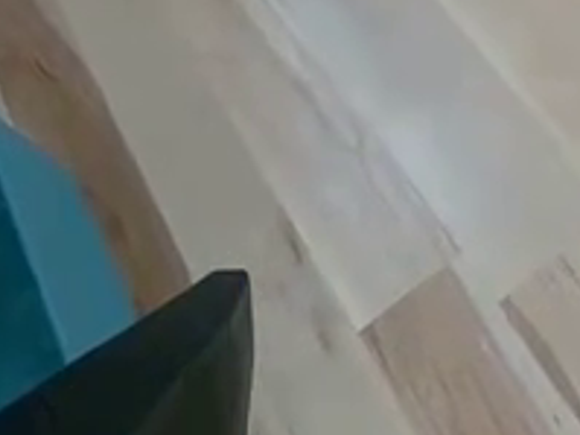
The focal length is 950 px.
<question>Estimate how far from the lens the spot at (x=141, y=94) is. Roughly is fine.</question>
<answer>40 cm.</answer>
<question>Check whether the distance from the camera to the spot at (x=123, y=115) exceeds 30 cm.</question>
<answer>Yep.</answer>
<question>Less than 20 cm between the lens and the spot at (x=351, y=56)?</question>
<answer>Nope.</answer>
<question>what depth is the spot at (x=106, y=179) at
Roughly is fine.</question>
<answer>40 cm.</answer>
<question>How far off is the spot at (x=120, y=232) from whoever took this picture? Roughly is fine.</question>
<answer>38 cm.</answer>
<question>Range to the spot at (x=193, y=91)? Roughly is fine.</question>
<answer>39 cm.</answer>
